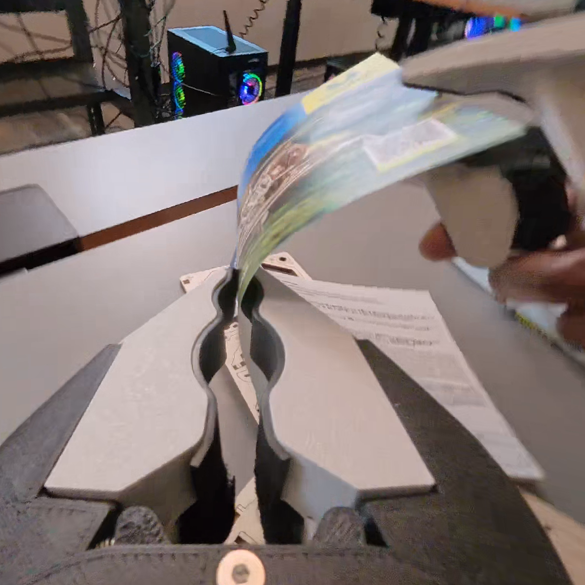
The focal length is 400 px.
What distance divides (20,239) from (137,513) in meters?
0.302

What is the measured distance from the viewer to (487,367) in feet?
0.900

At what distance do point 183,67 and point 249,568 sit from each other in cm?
208.6

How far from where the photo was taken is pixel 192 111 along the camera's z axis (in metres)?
1.860

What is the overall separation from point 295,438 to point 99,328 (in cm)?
20.7

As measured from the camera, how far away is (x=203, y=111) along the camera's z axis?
1.812 metres

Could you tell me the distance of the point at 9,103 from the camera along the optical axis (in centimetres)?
136.0

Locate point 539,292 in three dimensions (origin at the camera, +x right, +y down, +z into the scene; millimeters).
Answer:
(104, 1, 189)

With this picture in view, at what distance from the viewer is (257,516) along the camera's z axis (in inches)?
6.99

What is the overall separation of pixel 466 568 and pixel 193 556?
37mm

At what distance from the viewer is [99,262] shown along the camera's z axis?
10.97 inches

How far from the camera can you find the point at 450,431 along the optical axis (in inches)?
3.05

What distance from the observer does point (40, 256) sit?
0.281m

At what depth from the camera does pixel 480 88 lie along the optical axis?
0.439 feet

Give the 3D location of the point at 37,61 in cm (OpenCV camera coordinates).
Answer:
(-110.6, -98.4, 160.8)

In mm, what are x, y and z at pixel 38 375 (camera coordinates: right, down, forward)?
(-145, 47, 205)
